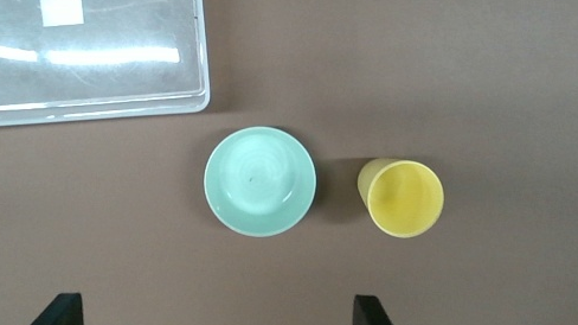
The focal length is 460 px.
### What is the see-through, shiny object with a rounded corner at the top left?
It looks like a clear plastic container or lid.

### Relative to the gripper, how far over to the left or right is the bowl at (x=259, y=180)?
25 mm to the right

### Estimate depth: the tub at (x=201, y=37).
435 mm

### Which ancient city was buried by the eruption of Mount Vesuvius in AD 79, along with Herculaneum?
Pompeii

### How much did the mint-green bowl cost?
Can't tell from the photo

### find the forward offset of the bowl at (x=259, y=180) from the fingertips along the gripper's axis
372 mm

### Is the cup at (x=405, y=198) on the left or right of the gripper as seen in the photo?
right

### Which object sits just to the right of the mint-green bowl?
A yellow cup

